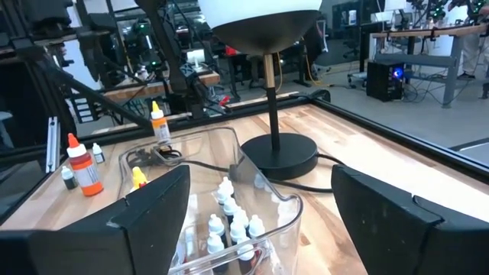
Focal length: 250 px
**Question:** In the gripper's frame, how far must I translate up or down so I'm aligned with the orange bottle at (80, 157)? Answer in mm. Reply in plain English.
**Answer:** In the gripper's own frame, the vertical correction needed to align with the orange bottle at (80, 157) is 130 mm down.

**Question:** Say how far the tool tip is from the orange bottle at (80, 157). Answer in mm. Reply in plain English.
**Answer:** The orange bottle at (80, 157) lies roughly 446 mm from the fingertips.

